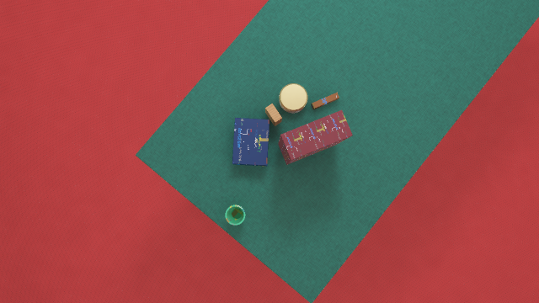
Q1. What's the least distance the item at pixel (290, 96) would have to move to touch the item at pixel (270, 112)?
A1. approx. 2.5 cm

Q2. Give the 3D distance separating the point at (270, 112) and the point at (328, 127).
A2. approx. 21.6 cm

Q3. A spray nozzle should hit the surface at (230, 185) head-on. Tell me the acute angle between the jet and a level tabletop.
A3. approx. 90°

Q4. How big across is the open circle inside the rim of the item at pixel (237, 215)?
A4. approx. 4.9 cm

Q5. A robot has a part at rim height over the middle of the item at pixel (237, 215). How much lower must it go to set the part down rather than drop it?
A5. approx. 5.4 cm

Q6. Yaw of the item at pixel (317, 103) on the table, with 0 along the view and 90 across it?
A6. approx. 64°

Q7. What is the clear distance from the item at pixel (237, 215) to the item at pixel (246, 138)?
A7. approx. 11.7 cm

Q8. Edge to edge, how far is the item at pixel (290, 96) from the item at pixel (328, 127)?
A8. approx. 6.7 cm

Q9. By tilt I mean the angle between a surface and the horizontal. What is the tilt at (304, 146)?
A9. approx. 0°

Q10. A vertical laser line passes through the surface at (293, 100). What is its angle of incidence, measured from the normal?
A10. approx. 0°

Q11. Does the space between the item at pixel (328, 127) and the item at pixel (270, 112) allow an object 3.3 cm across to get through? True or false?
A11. true

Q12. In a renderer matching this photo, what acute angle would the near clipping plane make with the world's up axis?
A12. approx. 85°

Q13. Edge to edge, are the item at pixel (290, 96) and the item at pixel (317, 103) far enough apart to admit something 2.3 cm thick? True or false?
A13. false

